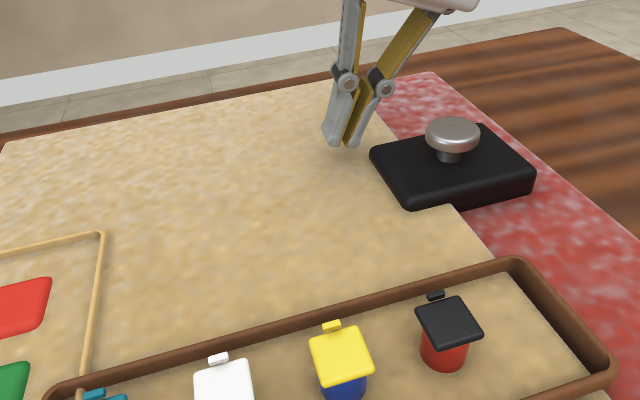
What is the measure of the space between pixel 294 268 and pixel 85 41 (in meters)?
3.116

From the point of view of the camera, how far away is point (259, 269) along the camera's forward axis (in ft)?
1.010

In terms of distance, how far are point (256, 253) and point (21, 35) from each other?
124.80 inches

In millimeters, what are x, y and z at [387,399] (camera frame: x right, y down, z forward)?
(36, 106, 231)

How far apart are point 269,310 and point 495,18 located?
3.256 metres

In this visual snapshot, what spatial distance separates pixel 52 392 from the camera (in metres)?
0.237

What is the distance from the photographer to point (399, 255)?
30.8 centimetres

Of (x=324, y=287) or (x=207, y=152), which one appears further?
(x=207, y=152)

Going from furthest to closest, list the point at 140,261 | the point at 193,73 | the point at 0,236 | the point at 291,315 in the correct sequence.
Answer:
the point at 193,73, the point at 0,236, the point at 140,261, the point at 291,315

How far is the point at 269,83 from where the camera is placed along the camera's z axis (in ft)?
2.080

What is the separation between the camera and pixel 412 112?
48.9 cm

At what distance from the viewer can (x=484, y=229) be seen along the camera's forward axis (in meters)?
0.341

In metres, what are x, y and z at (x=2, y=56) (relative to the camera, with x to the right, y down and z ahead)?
(-2.002, -0.905, 2.738)

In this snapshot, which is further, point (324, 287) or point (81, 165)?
point (81, 165)

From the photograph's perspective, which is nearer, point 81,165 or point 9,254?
point 9,254

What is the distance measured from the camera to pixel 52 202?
38.7 cm

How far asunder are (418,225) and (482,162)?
88mm

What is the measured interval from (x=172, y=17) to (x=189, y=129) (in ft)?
9.124

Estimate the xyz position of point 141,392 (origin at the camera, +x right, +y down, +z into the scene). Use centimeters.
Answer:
(-10.0, 10.8, 24.4)

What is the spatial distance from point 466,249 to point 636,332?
4.29 inches

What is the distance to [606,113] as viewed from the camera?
0.503 metres

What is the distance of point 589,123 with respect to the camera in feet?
1.606

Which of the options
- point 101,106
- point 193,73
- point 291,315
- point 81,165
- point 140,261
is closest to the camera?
point 291,315
